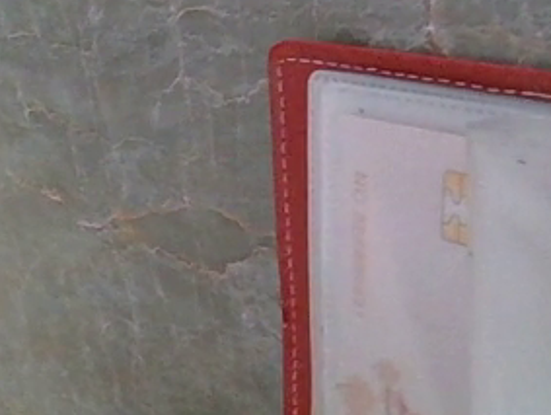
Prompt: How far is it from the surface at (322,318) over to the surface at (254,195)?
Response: 1.2 inches

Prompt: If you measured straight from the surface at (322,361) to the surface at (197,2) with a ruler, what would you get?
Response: 3.2 inches

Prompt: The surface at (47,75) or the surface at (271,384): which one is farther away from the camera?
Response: The surface at (47,75)

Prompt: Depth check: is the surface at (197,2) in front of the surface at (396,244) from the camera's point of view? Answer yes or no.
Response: No

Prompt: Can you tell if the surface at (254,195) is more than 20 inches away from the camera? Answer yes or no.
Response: No

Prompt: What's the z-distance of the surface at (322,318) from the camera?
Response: 6.2 inches

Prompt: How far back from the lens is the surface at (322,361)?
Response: 6.4 inches

